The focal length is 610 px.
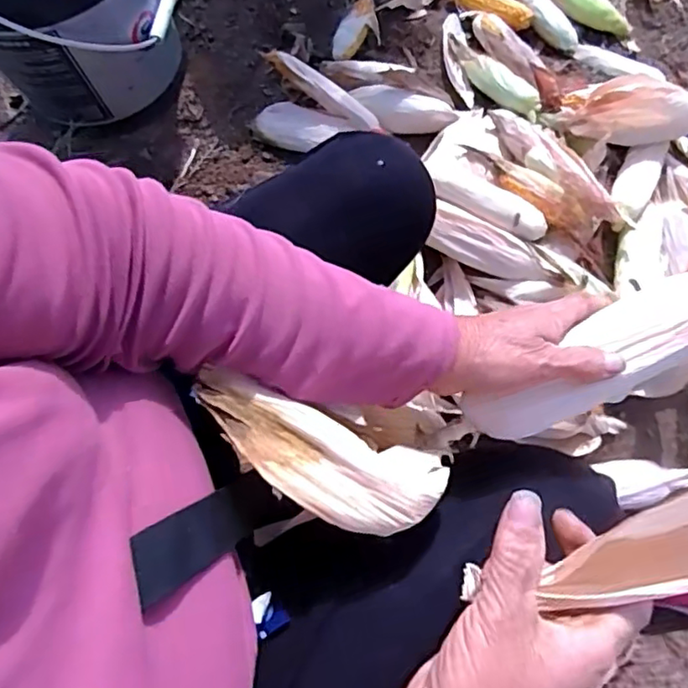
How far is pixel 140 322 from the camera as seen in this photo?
0.323 m

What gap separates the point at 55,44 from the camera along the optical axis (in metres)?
0.775

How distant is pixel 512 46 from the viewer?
961 millimetres

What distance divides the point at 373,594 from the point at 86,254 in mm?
272

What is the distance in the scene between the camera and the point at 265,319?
13.60 inches

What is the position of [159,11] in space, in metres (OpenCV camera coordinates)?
(-0.285, -0.516, 0.868)

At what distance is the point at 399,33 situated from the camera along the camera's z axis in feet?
3.476

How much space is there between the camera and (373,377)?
1.262 ft

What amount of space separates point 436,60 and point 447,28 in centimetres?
7.4

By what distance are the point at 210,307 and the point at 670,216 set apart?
0.799m

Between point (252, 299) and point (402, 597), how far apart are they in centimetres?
21.2

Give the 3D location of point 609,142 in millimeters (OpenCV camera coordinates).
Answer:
(402, -308, 862)

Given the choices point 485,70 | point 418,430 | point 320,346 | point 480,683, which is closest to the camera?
point 480,683

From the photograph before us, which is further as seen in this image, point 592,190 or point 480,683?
point 592,190

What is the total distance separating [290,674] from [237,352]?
0.633 ft

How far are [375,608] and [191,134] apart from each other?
877mm

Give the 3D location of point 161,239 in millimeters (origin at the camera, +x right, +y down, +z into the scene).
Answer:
(-96, -57, 316)

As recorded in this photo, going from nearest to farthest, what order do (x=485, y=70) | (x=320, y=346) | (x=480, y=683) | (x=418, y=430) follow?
(x=480, y=683), (x=320, y=346), (x=418, y=430), (x=485, y=70)

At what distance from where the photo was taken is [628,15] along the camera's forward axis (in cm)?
103.5

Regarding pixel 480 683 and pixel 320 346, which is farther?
pixel 320 346

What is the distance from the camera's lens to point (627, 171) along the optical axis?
87.4 cm

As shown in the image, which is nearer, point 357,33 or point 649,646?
point 649,646

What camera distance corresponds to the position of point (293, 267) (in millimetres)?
353
